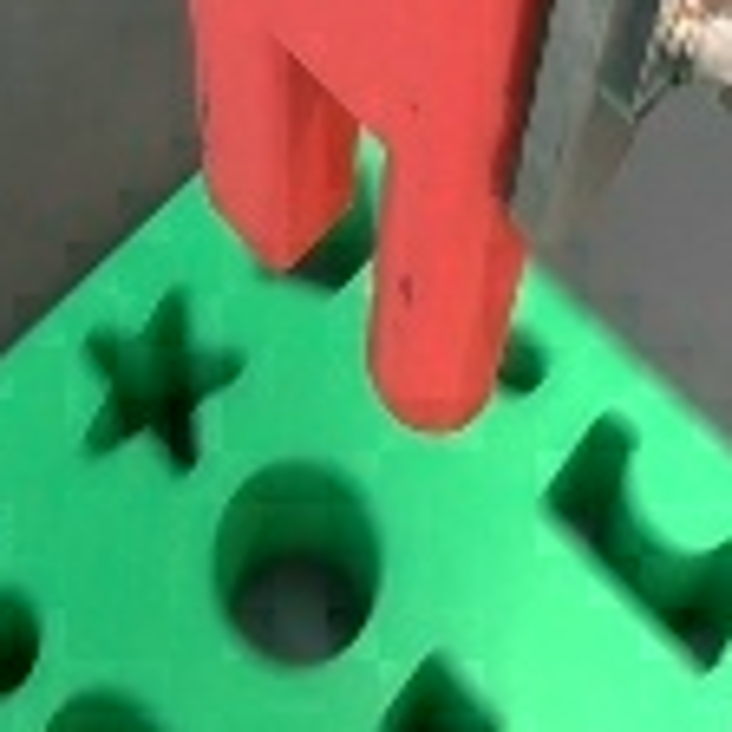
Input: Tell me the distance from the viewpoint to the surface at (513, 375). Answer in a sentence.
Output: The camera sees the surface at (513, 375) at a depth of 37.7 centimeters.
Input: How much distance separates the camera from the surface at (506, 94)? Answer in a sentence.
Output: The distance between the lens and the surface at (506, 94) is 13.1 centimeters.
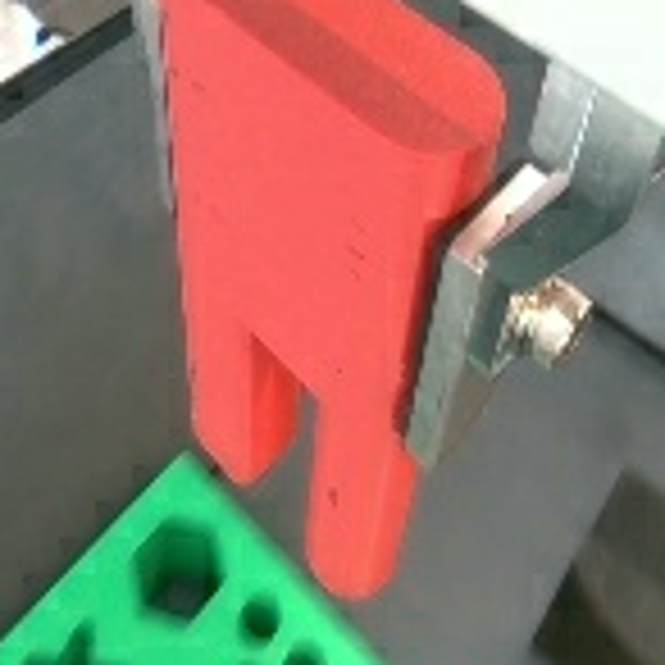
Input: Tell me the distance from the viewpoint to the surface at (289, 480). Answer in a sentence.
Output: The camera sees the surface at (289, 480) at a depth of 48.3 centimeters.
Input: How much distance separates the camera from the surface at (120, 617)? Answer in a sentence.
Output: The distance between the lens and the surface at (120, 617) is 36.7 centimeters.
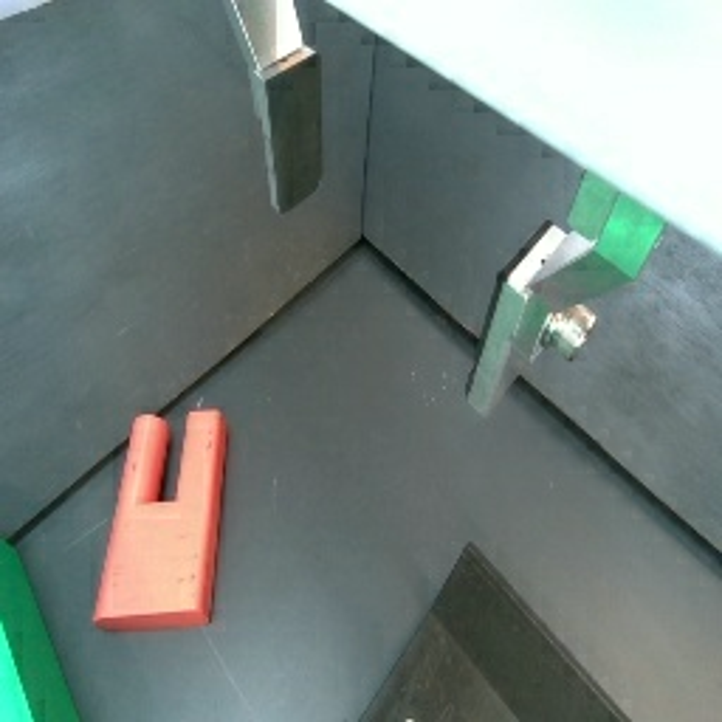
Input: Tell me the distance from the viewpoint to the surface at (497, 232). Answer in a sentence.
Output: The camera sees the surface at (497, 232) at a depth of 34.6 centimeters.
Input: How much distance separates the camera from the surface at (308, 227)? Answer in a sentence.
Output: The distance between the lens and the surface at (308, 227) is 37.9 centimeters.
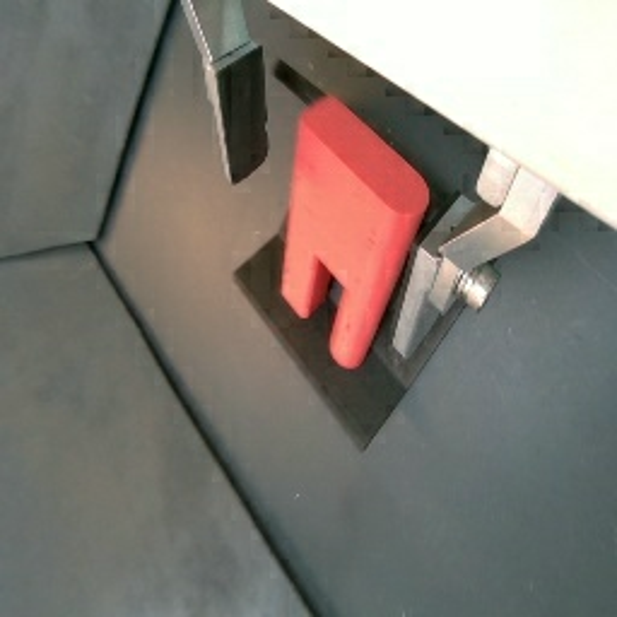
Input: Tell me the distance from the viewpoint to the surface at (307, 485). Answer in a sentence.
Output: The camera sees the surface at (307, 485) at a depth of 27.9 centimeters.
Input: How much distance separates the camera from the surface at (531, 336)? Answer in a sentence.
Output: The distance between the lens and the surface at (531, 336) is 20.0 centimeters.
